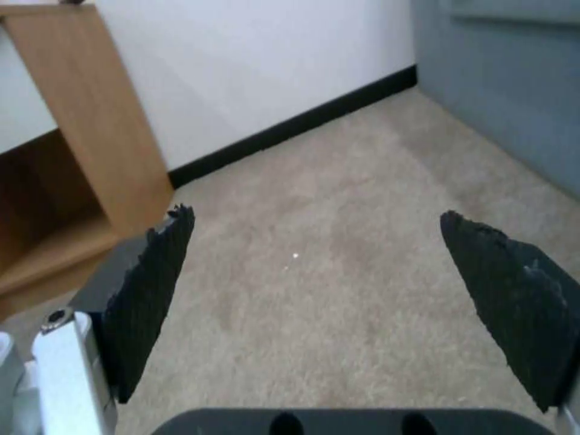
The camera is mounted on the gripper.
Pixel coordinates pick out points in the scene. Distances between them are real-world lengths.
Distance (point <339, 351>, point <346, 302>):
7 cm.
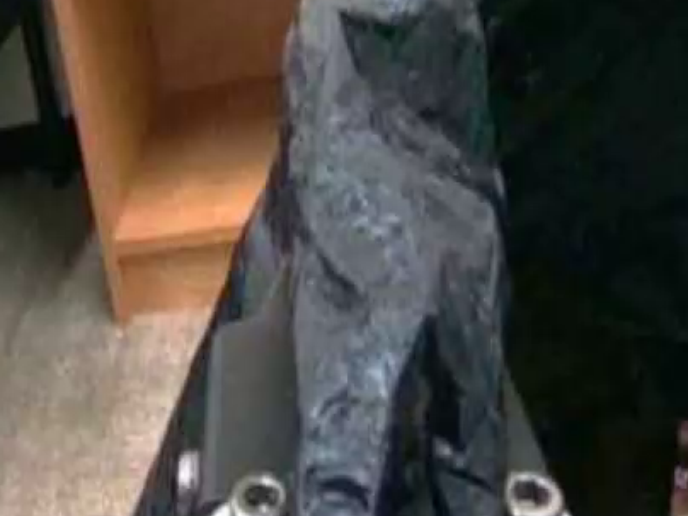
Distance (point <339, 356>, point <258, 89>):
92 cm.
